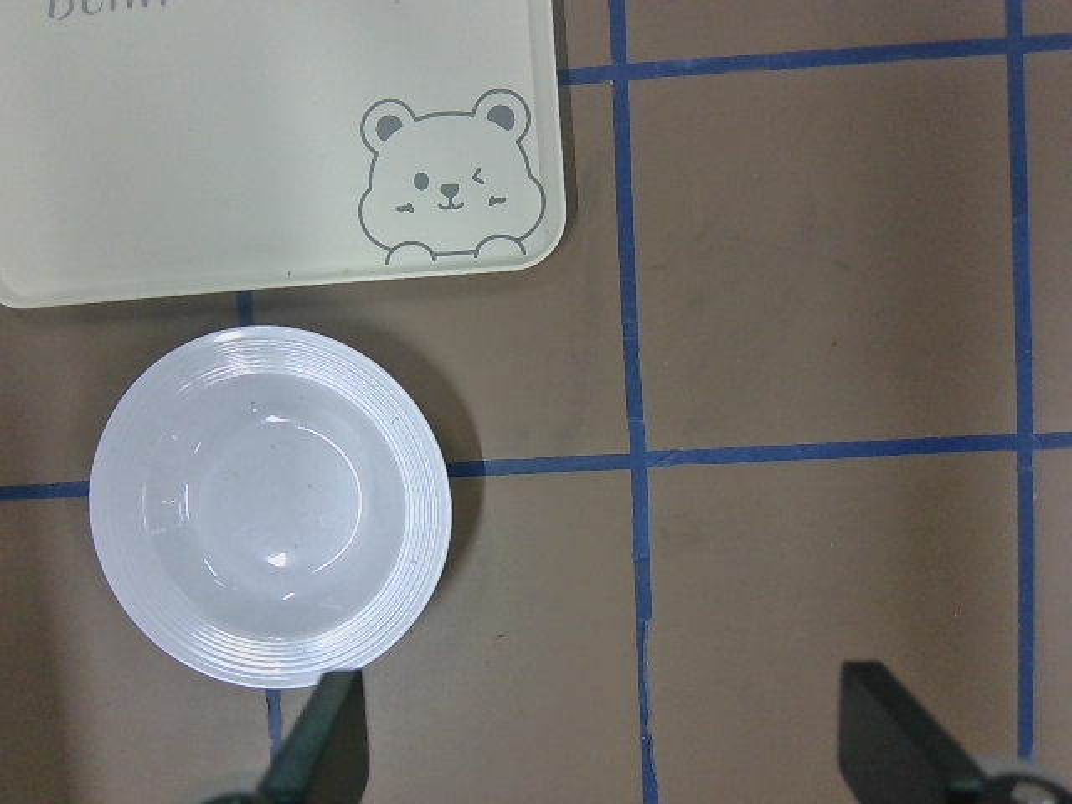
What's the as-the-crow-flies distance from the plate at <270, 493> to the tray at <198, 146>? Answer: 225 millimetres.
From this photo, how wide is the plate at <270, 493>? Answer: 223 millimetres.
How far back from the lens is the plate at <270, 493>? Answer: 502 millimetres.
